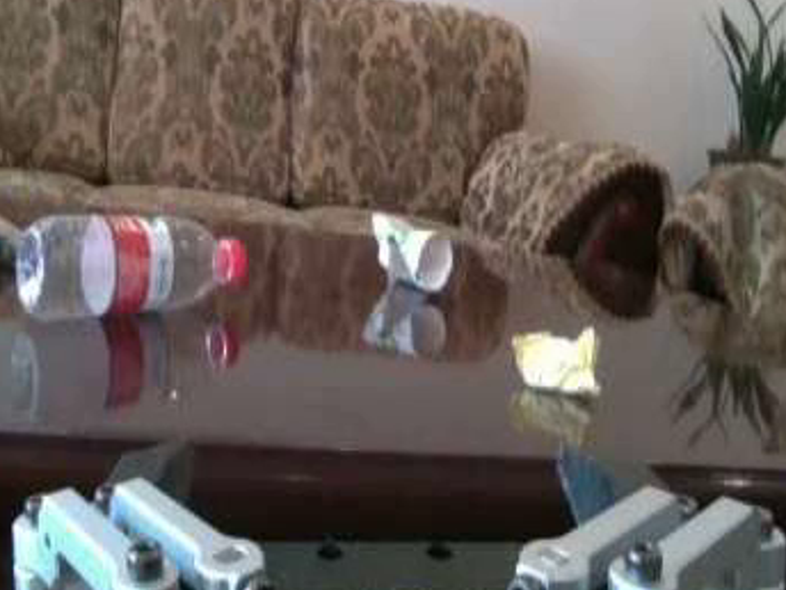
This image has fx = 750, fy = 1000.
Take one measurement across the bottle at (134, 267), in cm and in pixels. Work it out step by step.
Real size ≈ 20.5 cm
Edge pixels: (17, 267), (245, 267)
Size in pixels = 245 - 17 = 228 px
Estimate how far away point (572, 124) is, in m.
2.807
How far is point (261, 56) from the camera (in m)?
2.307
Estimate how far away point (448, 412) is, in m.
0.557
